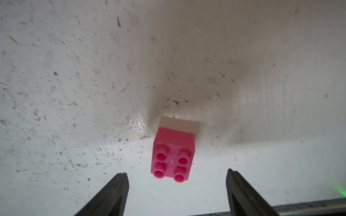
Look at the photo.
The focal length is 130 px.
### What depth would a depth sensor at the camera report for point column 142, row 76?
Estimated at 10.6 cm.

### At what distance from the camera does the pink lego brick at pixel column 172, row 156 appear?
Approximately 10.5 cm.

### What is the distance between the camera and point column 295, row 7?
It's about 8.2 cm away.

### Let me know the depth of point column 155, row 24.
Estimated at 9.2 cm.

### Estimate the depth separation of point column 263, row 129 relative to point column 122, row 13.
About 2.2 cm further away.

